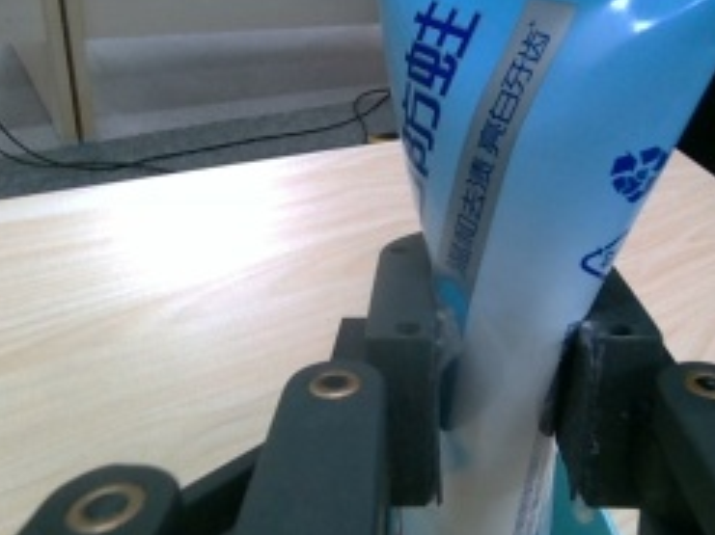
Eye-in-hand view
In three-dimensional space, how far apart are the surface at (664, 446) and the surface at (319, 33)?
196.2 centimetres

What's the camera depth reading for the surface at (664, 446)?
6.7 centimetres

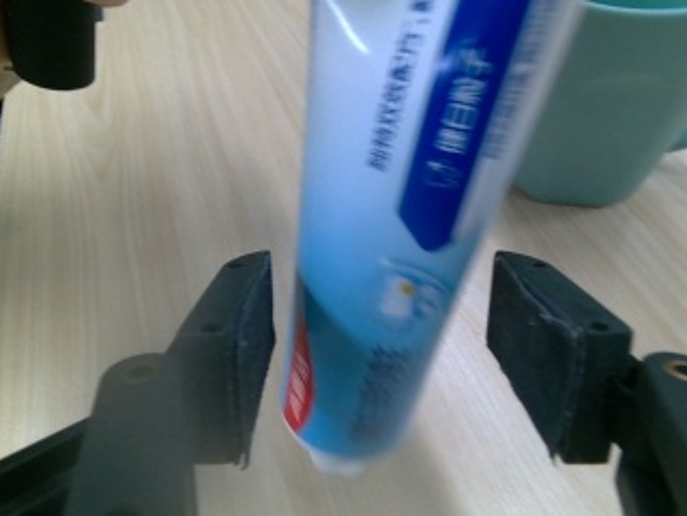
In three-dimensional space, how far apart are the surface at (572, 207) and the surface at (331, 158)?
17.1 centimetres

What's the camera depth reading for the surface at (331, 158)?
9.6 centimetres

